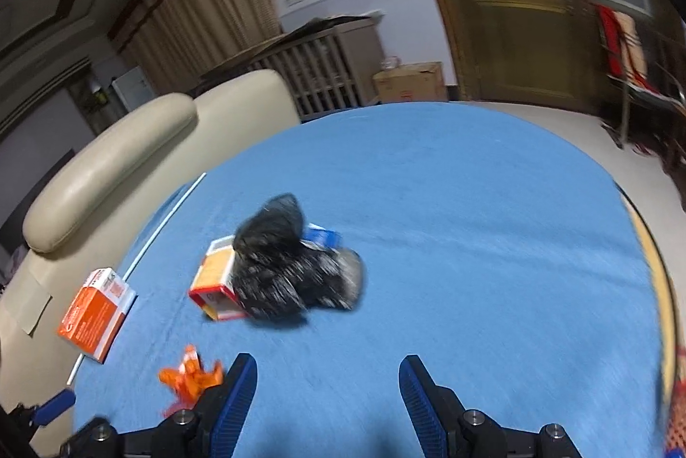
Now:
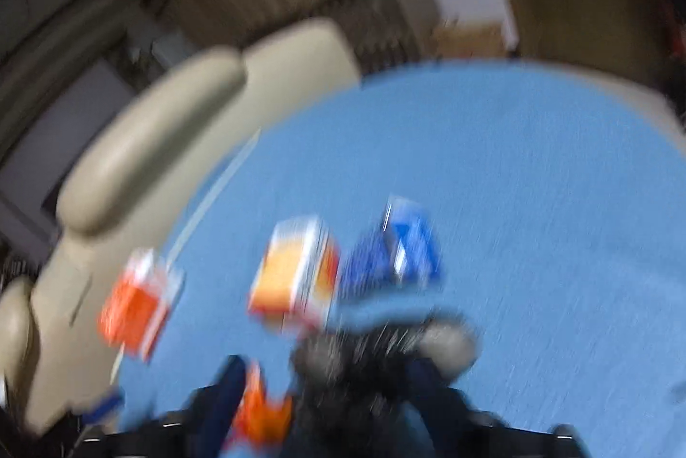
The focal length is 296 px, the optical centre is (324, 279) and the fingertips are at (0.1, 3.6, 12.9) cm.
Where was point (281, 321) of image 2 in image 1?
[216, 309]
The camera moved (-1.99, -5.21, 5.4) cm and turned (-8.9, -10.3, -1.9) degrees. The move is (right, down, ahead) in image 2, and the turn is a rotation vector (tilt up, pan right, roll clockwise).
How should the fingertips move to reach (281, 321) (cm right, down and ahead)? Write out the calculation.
Same point in image 1: (216, 309)
Lens distortion: small
Corrected for the turn = (216, 309) rotated by (8.9, 10.3, 1.9) degrees = (273, 260)
Disparity in y = 260 - 321 = -61 px
Pixels from centre = 260 - 279 = -19 px
Depth = (focal length * move down - pixels from centre * move ahead) / disparity = (296 * (-5.21) - (-19) * 5.4) / (-61) = (-1542.16 - (-102.6)) / (-61) = -1439.56 / (-61) = 23.6 cm
Right of the camera = (x - centre x) * depth / focal length = (281 - 324) * 23.6 / 296 = -3.4 cm
Down from the camera = (y - centre y) * depth / focal length = (321 - 279) * 23.6 / 296 = 3.3 cm
Offset = (right, down, depth) - fingertips = (-3.4, 3.3, 23.6) - (0.1, 3.6, 12.9) = (-3.5, -0.3, 10.7) cm
Between the fingers? no
